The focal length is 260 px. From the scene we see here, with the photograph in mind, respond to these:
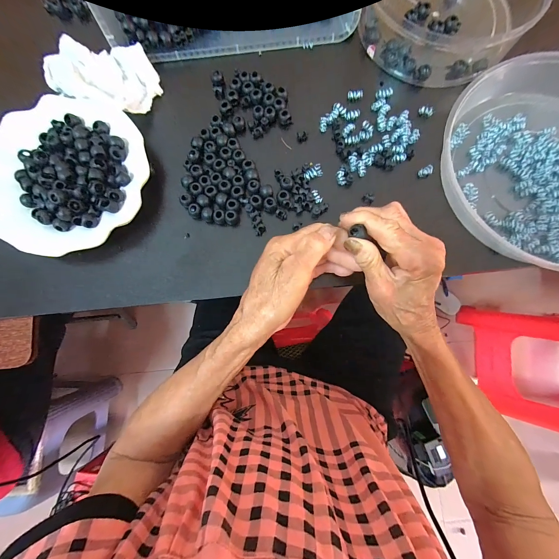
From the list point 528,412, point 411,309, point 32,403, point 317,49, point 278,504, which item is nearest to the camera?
point 278,504

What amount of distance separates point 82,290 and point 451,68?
0.680m

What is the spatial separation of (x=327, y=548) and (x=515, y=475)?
0.692 ft

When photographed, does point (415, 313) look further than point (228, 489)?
Yes

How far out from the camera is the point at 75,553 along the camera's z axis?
16.4cm

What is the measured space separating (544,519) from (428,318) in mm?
213

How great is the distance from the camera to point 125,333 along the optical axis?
97.6cm

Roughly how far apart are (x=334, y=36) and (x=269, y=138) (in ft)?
0.491

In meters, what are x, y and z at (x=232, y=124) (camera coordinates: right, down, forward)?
(-0.055, -0.180, 0.301)

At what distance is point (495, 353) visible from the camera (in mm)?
831

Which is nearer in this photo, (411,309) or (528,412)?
(411,309)

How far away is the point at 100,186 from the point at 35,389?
656 mm

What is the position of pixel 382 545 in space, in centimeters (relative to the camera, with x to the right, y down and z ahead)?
(7.2, 18.5, 18.0)

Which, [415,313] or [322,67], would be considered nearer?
[415,313]

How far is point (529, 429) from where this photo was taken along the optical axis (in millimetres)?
1015

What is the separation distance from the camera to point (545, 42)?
13.73 inches

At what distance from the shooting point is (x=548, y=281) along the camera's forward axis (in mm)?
1003

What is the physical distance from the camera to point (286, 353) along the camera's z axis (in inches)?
20.37

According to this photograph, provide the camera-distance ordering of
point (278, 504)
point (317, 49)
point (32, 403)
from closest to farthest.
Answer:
1. point (278, 504)
2. point (317, 49)
3. point (32, 403)

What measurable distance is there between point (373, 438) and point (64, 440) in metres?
0.943

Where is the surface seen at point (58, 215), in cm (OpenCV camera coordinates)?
(-22.9, -6.6, 26.9)

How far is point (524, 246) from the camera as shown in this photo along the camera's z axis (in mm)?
275

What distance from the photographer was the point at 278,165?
0.335 meters
